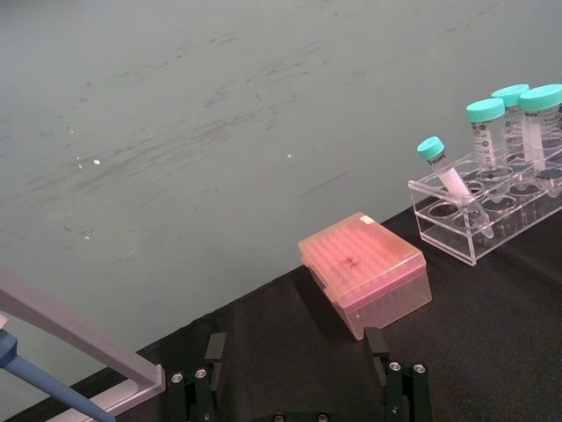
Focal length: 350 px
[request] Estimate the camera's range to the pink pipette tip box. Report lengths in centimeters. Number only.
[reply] 30
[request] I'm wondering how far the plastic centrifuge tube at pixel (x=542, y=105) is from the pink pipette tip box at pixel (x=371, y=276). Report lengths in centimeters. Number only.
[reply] 23
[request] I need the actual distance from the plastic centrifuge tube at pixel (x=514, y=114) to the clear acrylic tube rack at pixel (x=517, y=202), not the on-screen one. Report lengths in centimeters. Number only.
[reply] 9
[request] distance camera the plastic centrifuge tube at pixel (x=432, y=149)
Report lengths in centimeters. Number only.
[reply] 41
